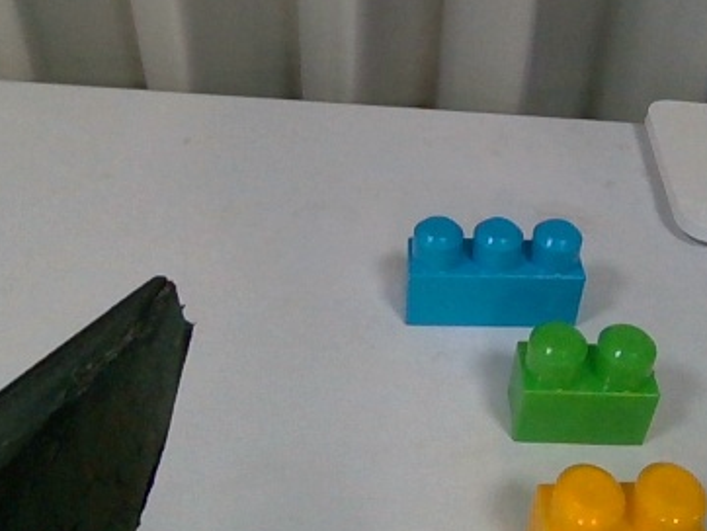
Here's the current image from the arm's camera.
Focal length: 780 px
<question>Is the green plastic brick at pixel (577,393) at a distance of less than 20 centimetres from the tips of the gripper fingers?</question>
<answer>No</answer>
